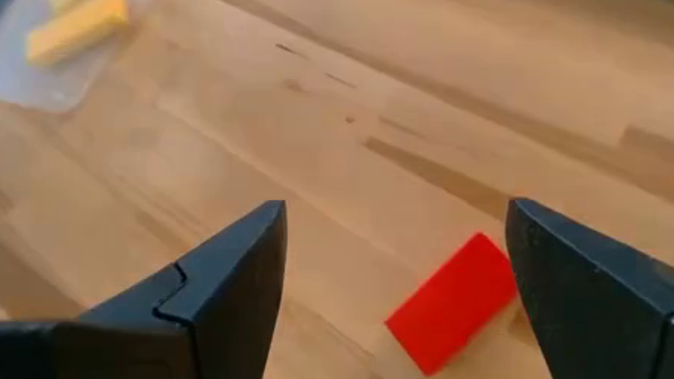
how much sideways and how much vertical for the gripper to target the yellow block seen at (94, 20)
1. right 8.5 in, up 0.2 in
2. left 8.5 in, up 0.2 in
2
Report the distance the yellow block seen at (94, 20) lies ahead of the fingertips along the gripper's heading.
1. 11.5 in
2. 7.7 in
1
